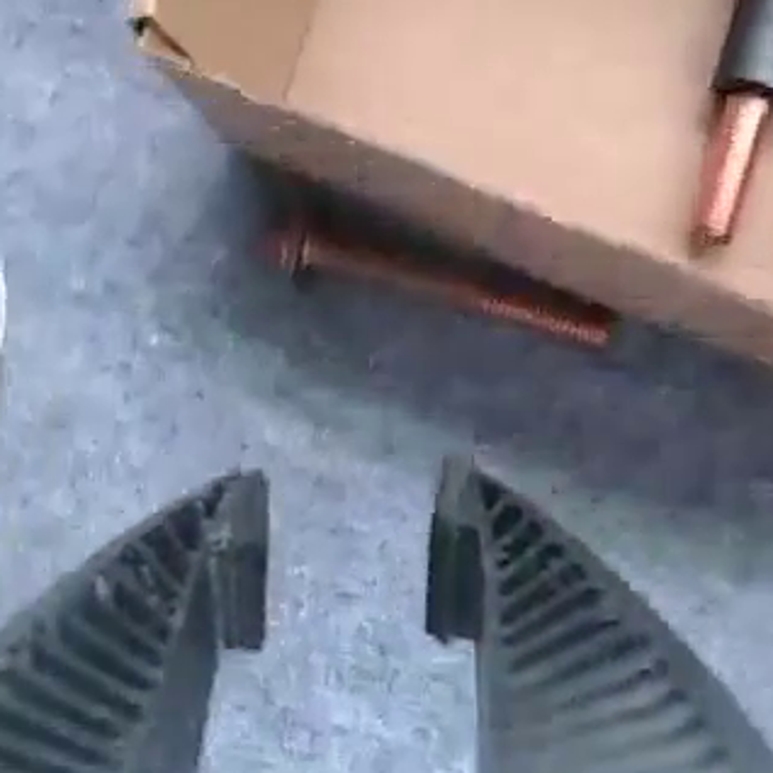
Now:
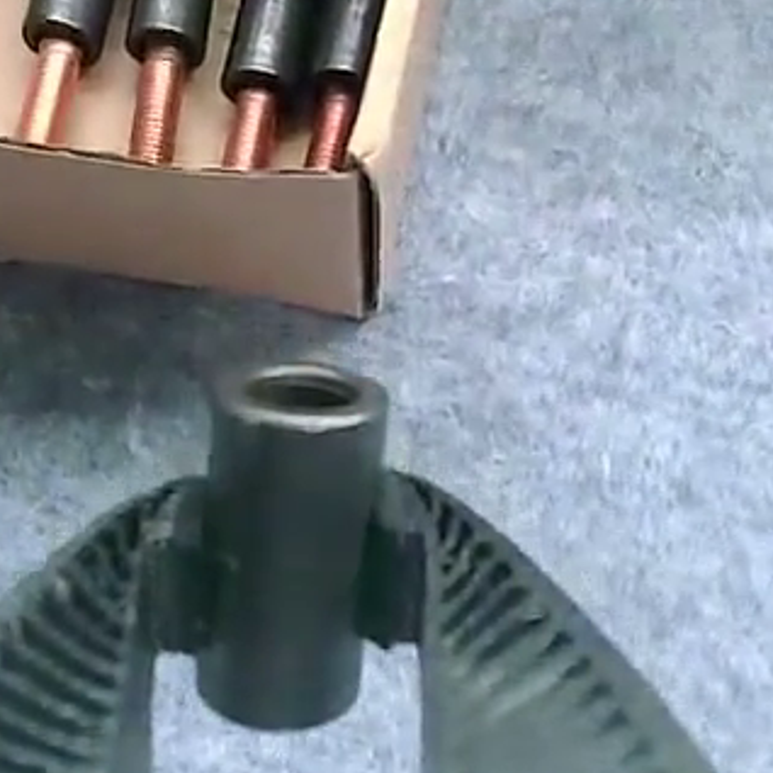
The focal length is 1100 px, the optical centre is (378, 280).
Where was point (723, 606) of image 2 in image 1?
out of view
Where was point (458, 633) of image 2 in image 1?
on the gripper
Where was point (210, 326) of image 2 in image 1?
out of view
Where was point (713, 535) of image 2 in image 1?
out of view
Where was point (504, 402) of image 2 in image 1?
out of view
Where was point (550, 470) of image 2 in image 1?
out of view
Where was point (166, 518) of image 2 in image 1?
on the gripper
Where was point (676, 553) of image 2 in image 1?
out of view
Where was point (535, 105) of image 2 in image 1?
out of view
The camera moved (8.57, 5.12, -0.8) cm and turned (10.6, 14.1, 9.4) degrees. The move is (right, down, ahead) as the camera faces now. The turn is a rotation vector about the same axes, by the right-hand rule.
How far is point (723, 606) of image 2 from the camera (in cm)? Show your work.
Same point in image 1: out of view, so can't triangulate
Depth by eye ≈ 21.0 cm
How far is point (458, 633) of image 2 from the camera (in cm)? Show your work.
Same point in image 1: it moves with the camera, so can't triangulate
Depth by eye ≈ 9.8 cm
